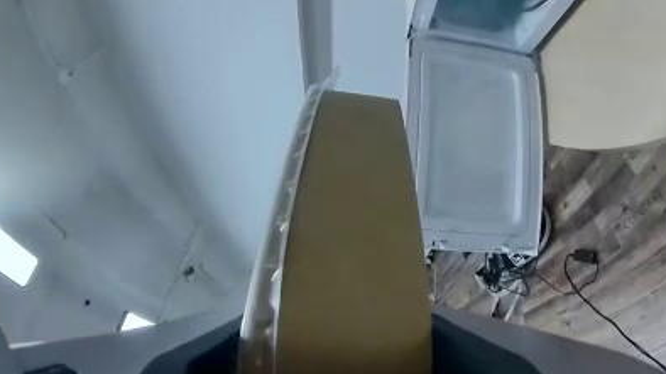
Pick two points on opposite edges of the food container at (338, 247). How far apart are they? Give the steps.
Physical span ≈ 6.2 cm
Edges: (259, 257), (423, 257)
Span in pixels = 423 - 259 = 164 px
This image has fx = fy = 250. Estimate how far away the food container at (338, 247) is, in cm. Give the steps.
Distance = focal length × physical span / span in pixels = 250 × 6.2 / 164 = 9.5 cm
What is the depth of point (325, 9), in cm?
131.2
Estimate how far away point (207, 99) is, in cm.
170.7
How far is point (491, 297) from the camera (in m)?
1.659
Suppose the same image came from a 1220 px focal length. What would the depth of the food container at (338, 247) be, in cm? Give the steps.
Distance = focal length × physical span / span in pixels = 1220 × 6.2 / 164 = 46.1 cm
